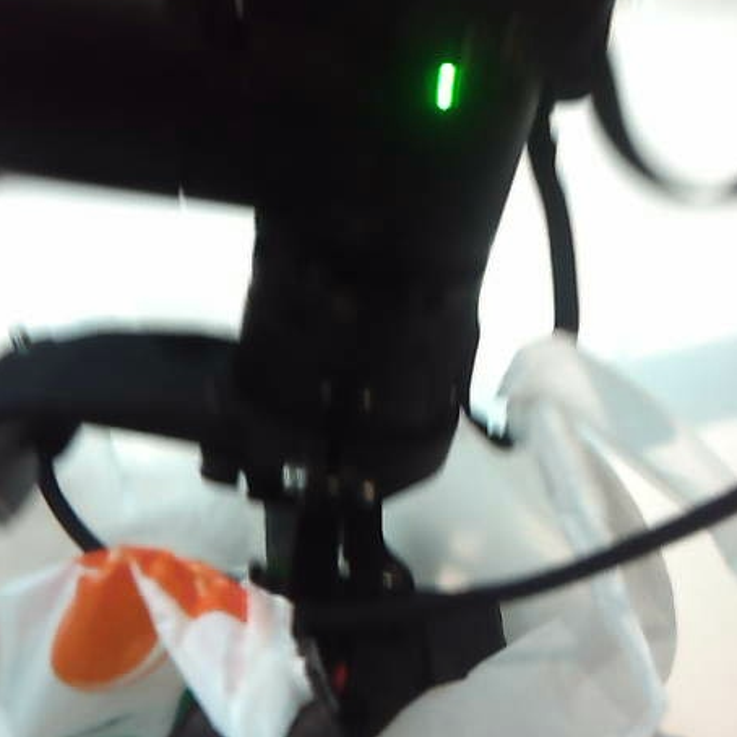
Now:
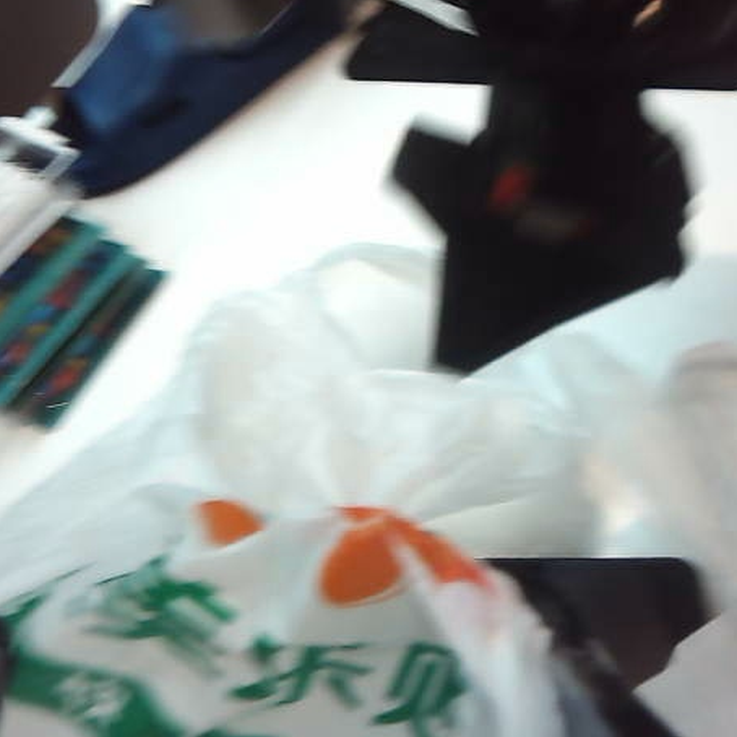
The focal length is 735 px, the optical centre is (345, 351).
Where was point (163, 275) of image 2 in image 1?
out of view
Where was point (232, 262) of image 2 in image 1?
[58, 288]
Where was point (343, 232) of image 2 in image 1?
[178, 254]
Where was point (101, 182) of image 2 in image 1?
out of view
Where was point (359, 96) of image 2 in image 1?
hidden
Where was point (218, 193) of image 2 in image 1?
[42, 216]
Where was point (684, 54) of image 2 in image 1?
moved
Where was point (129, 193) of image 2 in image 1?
out of view
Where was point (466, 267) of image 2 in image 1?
moved
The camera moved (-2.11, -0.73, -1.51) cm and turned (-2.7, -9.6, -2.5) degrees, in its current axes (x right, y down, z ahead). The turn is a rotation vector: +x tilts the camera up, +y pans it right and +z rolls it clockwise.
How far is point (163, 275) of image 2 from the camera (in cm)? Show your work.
In image 1: out of view, so can't triangulate
Depth ≈ 49.1 cm
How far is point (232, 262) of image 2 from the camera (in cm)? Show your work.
In image 1: (58, 288)
Lens distortion: small
With the camera's turn undone = (58, 288) rotated by (2.7, 9.6, 2.5) degrees = (195, 247)
Parallax in x = 195 - 232 = -37 px
Pixels from centre = 195 - 345 = -150 px
Depth = (focal length × move right - pixels from centre × move ahead) / parallax = (735 × (-2.11) - (-150) × (-1.51)) / (-37) = (-1550.85 - 226.5) / (-37) = -1777.35 / (-37) = 48.0 cm
